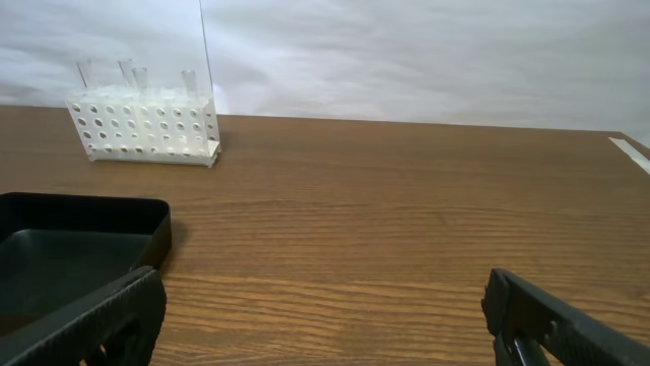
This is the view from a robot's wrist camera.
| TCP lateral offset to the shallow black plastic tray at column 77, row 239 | 10.2 in left |
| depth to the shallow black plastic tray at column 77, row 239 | 13.4 in |
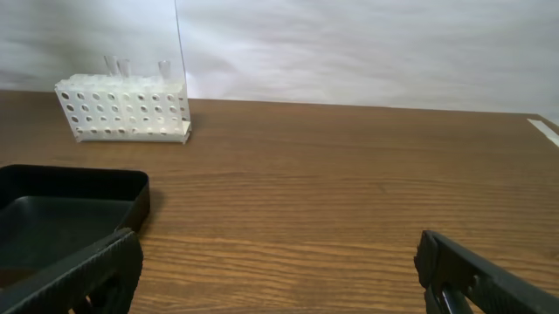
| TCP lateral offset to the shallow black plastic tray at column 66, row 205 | 10.2 in left |
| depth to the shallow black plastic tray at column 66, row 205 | 13.5 in |
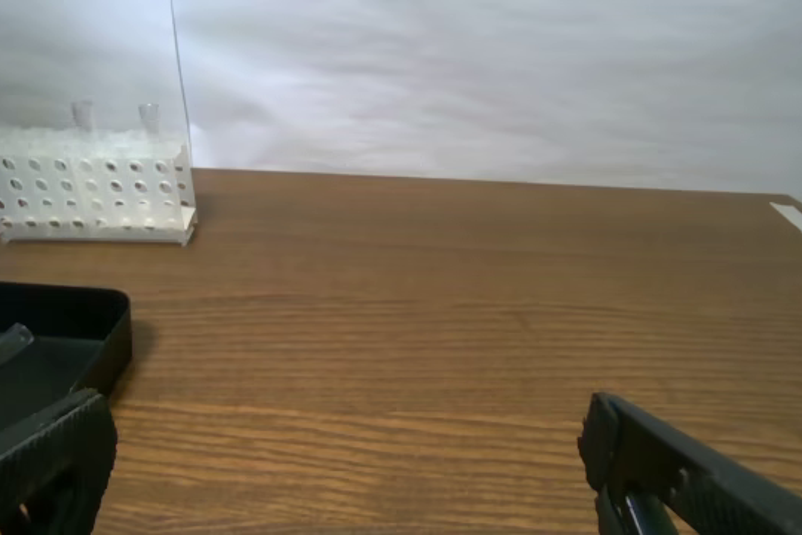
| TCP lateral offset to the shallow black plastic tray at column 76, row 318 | 7.6 in left |
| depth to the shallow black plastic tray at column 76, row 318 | 13.4 in |
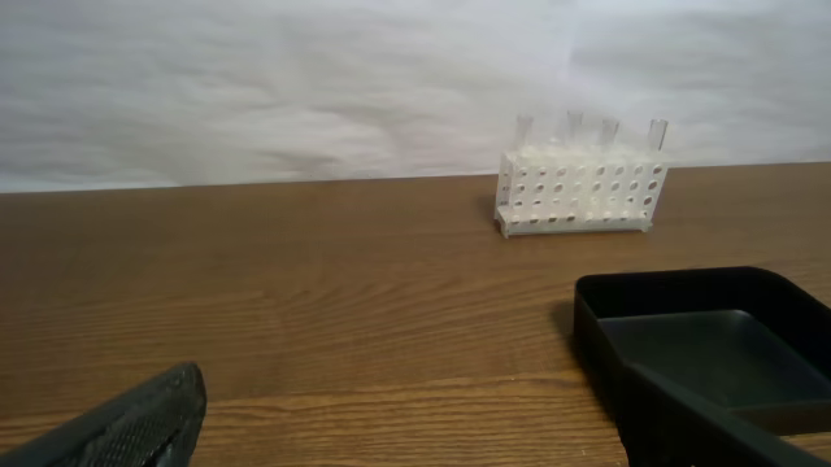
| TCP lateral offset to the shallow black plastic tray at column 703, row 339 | 9.1 in right |
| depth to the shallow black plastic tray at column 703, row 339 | 13.6 in |
